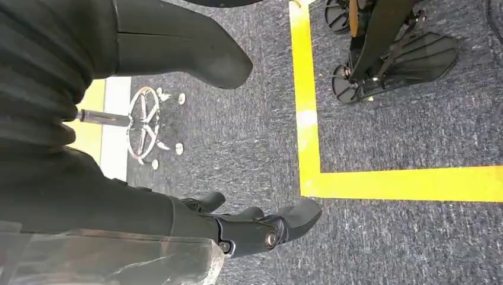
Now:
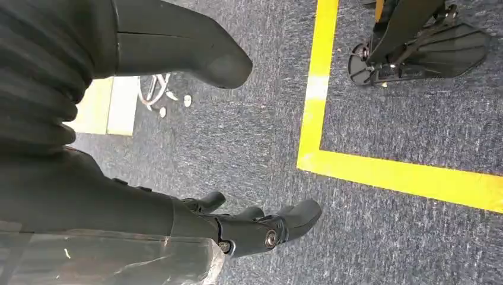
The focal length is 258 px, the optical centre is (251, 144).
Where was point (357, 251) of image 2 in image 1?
[383, 273]
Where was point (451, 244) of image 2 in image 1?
[480, 246]
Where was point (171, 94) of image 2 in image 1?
[162, 144]
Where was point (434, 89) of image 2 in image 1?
[419, 94]
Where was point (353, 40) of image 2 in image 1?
[331, 63]
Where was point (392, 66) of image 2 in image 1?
[374, 79]
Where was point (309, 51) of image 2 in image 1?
[292, 81]
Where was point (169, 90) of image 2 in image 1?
[159, 141]
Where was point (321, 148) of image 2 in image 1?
[322, 171]
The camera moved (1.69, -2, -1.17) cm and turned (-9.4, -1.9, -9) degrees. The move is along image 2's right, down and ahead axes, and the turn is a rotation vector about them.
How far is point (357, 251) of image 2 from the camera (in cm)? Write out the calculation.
In image 1: (383, 273)
Lens distortion: small
Without the rotation = (383, 273) rotated by (9.4, 1.9, 9) degrees = (367, 243)
Shift in x = 367 − 357 = 10 px
Pixels from centre = 367 − 251 = 116 px
Depth = (focal length × move right − pixels from centre × move ahead) ÷ shift = (258 × 1.69 − 116 × (-1.17)) ÷ 10 = (436.02 − (-135.72)) ÷ 10 = 571.74 ÷ 10 = 57.2 cm
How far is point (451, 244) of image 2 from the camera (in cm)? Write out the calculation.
In image 1: (480, 246)
Lens distortion: small
Without the rotation = (480, 246) rotated by (9.4, 1.9, 9) degrees = (466, 235)
Shift in x = 466 − 451 = 15 px
Pixels from centre = 466 − 251 = 215 px
Depth = (focal length × move right − pixels from centre × move ahead) ÷ shift = (258 × 1.69 − 215 × (-1.17)) ÷ 15 = (436.02 − (-251.55)) ÷ 15 = 687.57 ÷ 15 = 45.8 cm
